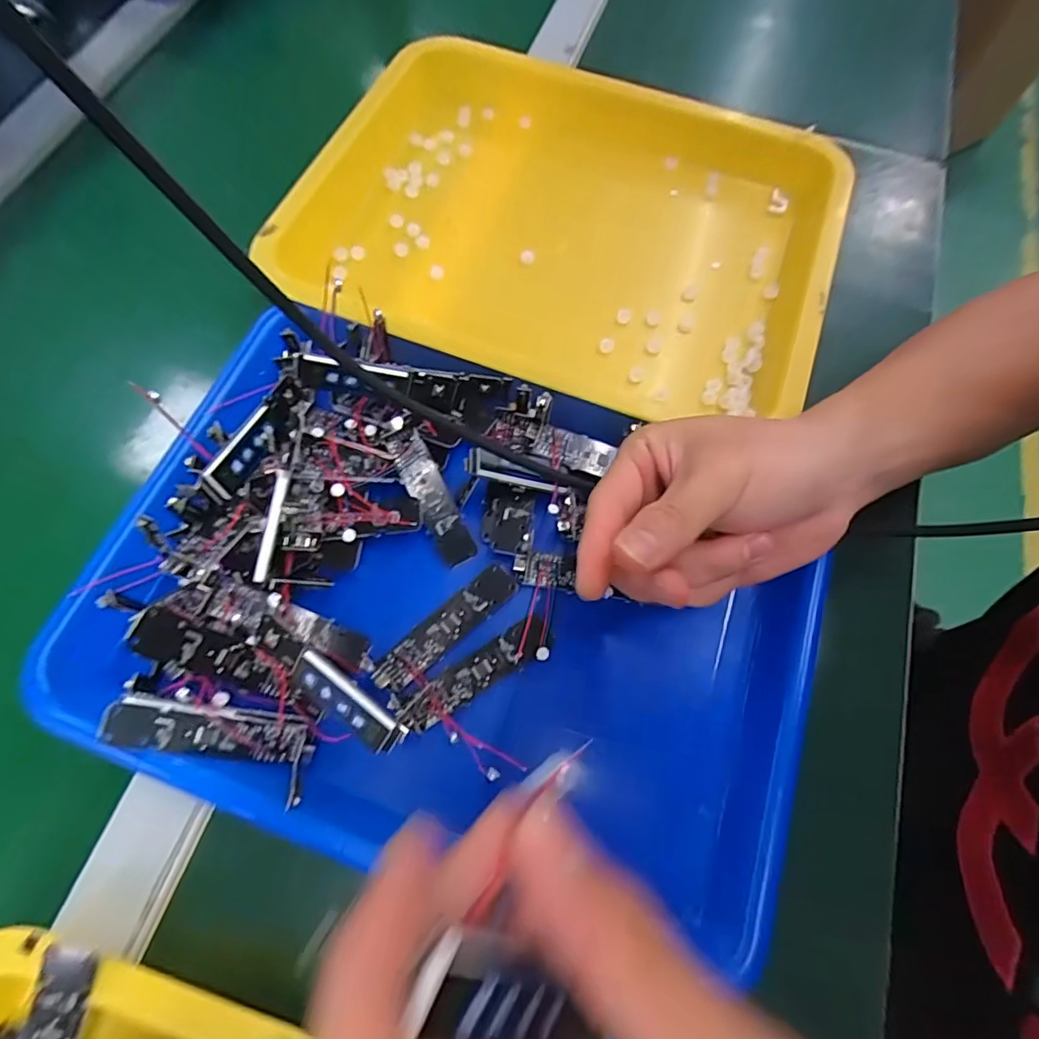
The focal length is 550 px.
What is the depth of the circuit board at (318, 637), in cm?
26.4
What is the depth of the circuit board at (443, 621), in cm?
26.8
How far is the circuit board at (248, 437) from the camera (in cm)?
27.6
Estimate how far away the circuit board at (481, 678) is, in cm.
26.0
